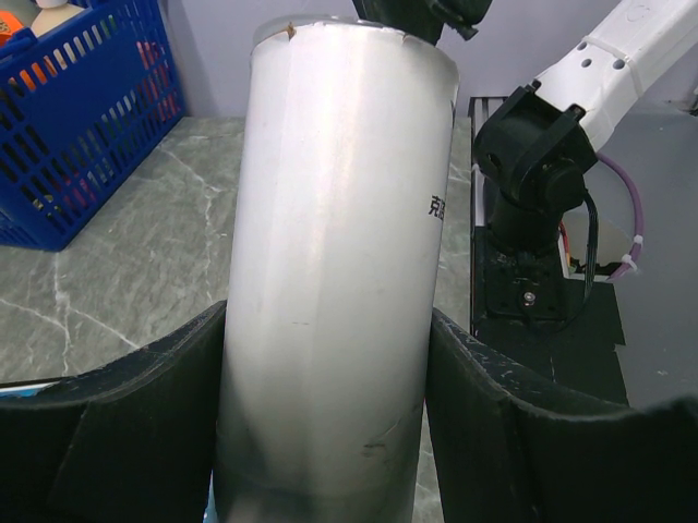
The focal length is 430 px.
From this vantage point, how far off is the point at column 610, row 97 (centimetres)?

30 cm

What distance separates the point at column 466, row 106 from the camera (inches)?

25 in

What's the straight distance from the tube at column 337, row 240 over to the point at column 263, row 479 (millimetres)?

60 mm

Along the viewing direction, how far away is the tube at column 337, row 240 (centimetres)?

10 cm

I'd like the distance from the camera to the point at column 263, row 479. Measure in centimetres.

10 cm

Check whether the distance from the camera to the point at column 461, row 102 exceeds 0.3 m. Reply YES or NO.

YES

